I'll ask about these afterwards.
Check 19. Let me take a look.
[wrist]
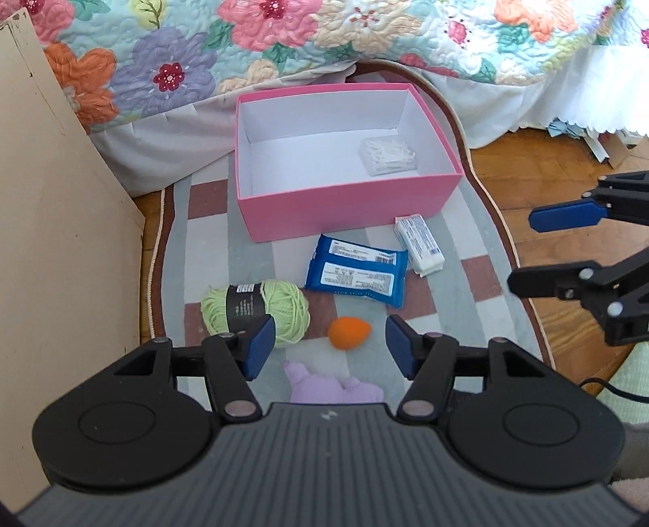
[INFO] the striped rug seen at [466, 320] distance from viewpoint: 15in
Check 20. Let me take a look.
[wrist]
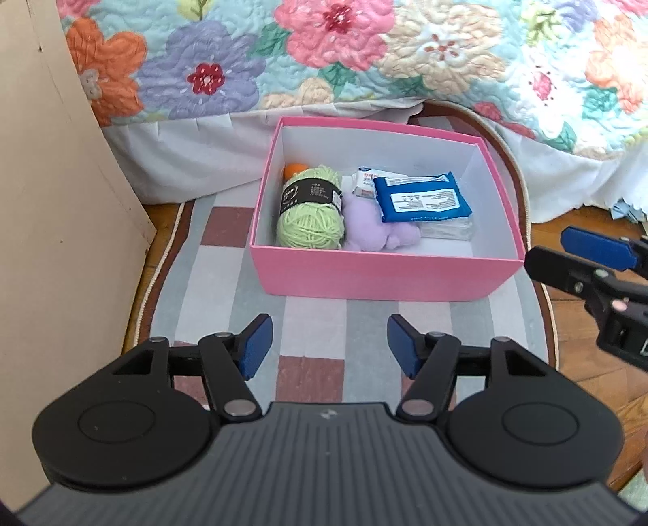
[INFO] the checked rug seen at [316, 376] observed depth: 12in
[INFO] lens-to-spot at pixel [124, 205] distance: 12in
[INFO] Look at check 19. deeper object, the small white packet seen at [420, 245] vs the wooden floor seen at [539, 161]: The wooden floor
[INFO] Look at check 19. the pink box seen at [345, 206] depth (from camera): 15in
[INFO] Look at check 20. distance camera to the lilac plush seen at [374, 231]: 14in
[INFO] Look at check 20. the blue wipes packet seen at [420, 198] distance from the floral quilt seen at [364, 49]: 8in
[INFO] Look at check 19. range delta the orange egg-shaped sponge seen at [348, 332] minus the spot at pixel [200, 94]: -2in
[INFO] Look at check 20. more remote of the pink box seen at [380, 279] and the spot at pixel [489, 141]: The spot at pixel [489, 141]
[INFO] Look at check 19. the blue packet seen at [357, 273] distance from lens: 15in
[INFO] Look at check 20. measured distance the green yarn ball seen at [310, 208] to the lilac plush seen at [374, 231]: 3in
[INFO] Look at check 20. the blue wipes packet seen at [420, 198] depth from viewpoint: 15in
